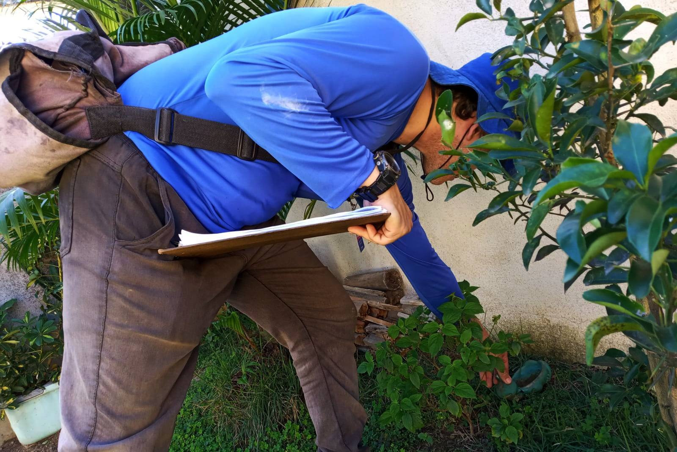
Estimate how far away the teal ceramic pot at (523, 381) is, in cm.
202.1
